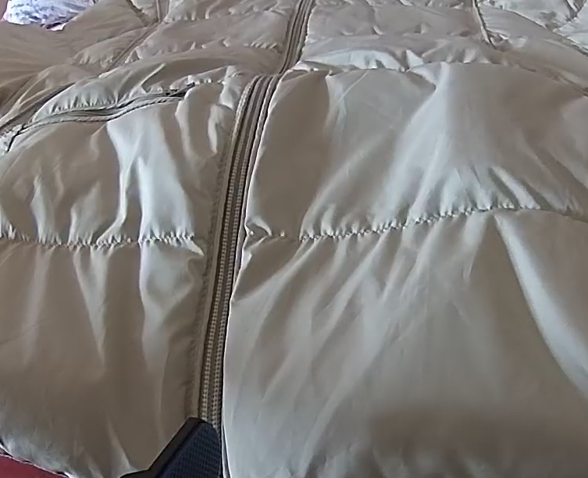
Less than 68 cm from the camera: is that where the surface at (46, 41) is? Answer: yes
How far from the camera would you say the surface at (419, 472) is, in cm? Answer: 12 cm
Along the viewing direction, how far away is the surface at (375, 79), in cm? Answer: 22 cm
